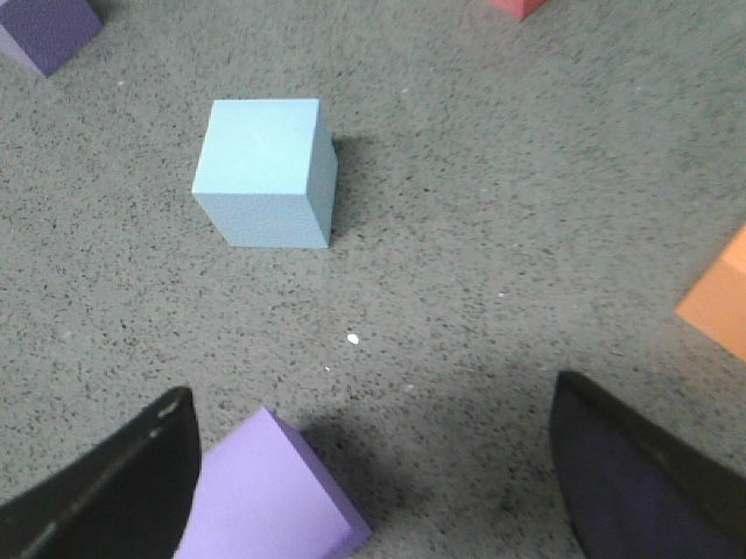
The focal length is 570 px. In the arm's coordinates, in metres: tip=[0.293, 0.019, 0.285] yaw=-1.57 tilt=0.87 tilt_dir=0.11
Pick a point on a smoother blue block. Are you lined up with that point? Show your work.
Smoother blue block: pixel (265, 179)
Where the gripper would land if lowered straight down: (435, 513)
Gap right in the picture: about -0.072 m
Gap up in the picture: about 0.152 m
Picture right, in the arm's axes = (cos(yaw), sin(yaw)) = (cos(-1.57), sin(-1.57)) = (0.001, -1.000)
Picture up, in the arm's axes = (-sin(yaw), cos(yaw)) = (1.000, 0.001)
Move = gap right * picture right + gap up * picture up = -0.072 * (0.001, -1.000) + 0.152 * (1.000, 0.001) = (0.152, 0.072) m
Goal = tip + move = (0.293, 0.019) + (0.152, 0.072) = (0.445, 0.091) m
Distance to move = sqrt(0.152^2 + 0.072^2) = 0.168 m
Lined up (within 0.02 m)? 0.168 >= 0.02, so no
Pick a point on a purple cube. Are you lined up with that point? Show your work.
Purple cube: pixel (42, 32)
Where the gripper would land if lowered straight down: (435, 513)
Gap right in the picture: about -0.253 m
Gap up in the picture: about 0.318 m
Picture right, in the arm's axes = (cos(yaw), sin(yaw)) = (cos(-1.57), sin(-1.57)) = (0.001, -1.000)
Picture up, in the arm's axes = (-sin(yaw), cos(yaw)) = (1.000, 0.001)
Move = gap right * picture right + gap up * picture up = -0.253 * (0.001, -1.000) + 0.318 * (1.000, 0.001) = (0.318, 0.253) m
Goal = tip + move = (0.293, 0.019) + (0.318, 0.253) = (0.611, 0.272) m
Distance to move = sqrt(0.318^2 + 0.253^2) = 0.406 m
Lined up (within 0.02 m)? 0.406 >= 0.02, so no
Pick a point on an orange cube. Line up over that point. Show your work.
Orange cube: pixel (713, 308)
Where the gripper would land if lowered straight down: (435, 513)
Gap right in the picture: about 0.135 m
Gap up in the picture: about 0.082 m
Picture right, in the arm's axes = (cos(yaw), sin(yaw)) = (cos(-1.57), sin(-1.57)) = (0.001, -1.000)
Picture up, in the arm's axes = (-sin(yaw), cos(yaw)) = (1.000, 0.001)
Move = gap right * picture right + gap up * picture up = 0.135 * (0.001, -1.000) + 0.082 * (1.000, 0.001) = (0.082, -0.135) m
Goal = tip + move = (0.293, 0.019) + (0.082, -0.135) = (0.375, -0.116) m
Distance to move = sqrt(0.082^2 + (-0.135)^2) = 0.158 m
Lined up to begin with (within 0.02 m)? 0.158 >= 0.02, so no
